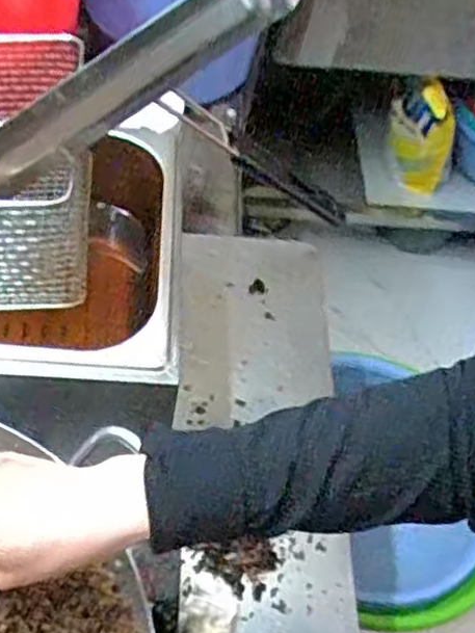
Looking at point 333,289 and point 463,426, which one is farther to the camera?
point 333,289

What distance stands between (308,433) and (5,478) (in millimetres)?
161

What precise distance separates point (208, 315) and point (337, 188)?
100.6 centimetres

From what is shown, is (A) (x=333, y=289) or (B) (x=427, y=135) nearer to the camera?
(B) (x=427, y=135)

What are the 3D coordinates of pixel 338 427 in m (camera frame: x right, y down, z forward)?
(0.052, 0.059, 0.379)

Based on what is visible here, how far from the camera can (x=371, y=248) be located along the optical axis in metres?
1.787

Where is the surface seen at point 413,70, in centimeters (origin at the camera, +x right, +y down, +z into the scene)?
(33.0, -46.8, 145.5)

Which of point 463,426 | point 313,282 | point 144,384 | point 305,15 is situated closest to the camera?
point 463,426

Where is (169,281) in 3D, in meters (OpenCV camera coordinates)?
(-0.053, -0.027, 0.551)

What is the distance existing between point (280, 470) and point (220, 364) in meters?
0.366

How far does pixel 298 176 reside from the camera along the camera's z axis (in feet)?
5.580

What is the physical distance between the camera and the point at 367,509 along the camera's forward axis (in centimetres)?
37.1

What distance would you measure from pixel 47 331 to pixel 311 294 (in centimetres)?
30.5

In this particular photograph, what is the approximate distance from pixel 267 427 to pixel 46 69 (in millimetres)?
346

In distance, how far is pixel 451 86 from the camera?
151.8cm

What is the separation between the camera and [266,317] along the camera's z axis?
30.64 inches

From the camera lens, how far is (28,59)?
21.62 inches

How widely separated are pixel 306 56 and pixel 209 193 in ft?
2.090

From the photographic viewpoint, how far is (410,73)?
146.2cm

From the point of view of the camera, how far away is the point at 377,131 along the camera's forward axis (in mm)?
1595

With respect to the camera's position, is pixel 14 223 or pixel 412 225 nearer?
pixel 14 223

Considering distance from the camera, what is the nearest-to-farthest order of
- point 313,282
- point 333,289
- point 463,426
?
point 463,426, point 313,282, point 333,289

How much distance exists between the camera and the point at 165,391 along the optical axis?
51.0 centimetres
